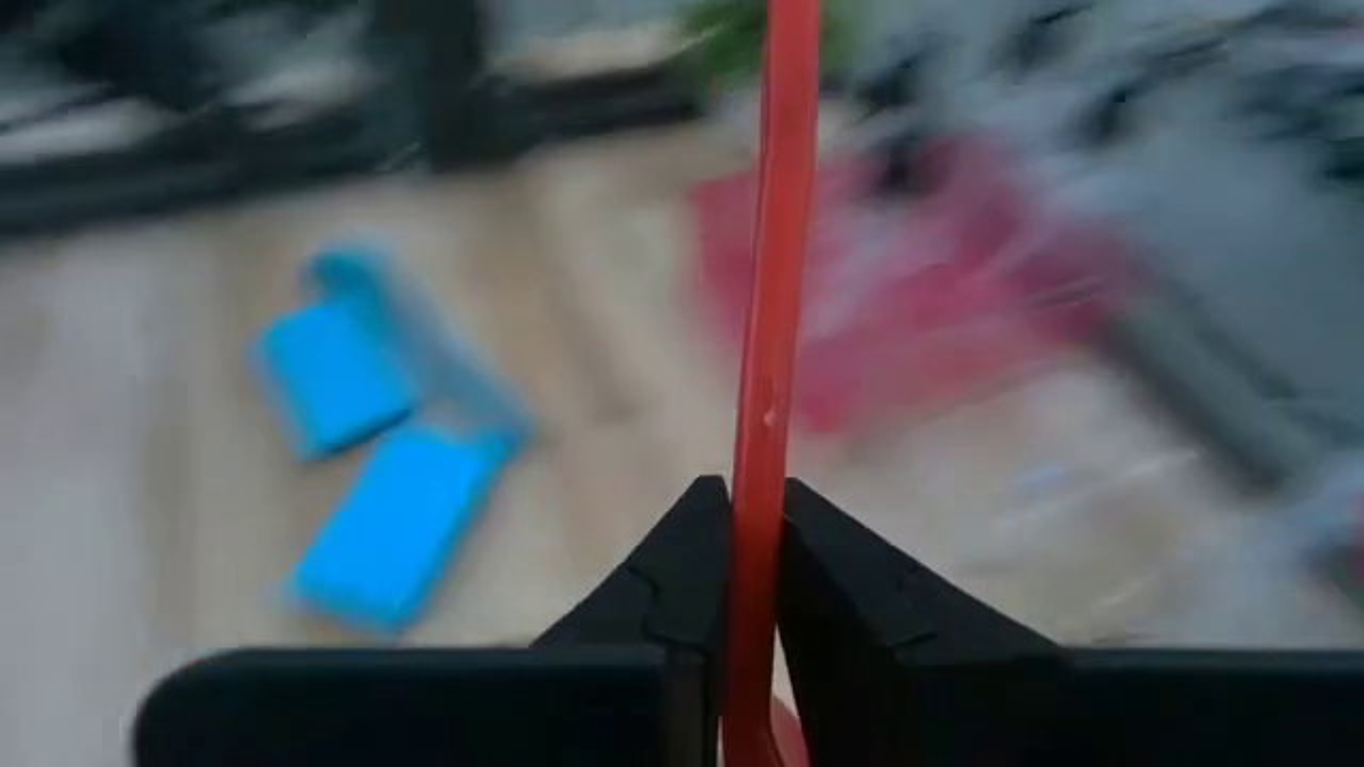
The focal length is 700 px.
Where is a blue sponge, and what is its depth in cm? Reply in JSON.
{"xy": [371, 565], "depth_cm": 34.0}
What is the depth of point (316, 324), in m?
0.43
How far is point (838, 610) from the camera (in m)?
0.07
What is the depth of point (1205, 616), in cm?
37.1
